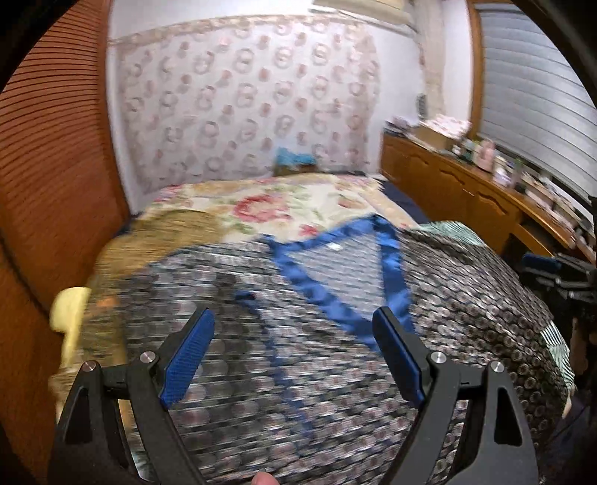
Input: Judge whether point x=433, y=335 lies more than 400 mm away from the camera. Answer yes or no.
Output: no
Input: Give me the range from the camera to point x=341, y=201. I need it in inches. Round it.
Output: 43 in
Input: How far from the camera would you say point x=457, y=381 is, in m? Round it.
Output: 0.05 m
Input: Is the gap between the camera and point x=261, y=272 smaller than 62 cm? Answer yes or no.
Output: yes
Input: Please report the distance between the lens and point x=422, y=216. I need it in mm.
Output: 1027 mm
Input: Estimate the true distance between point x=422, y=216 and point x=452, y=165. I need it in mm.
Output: 581 mm
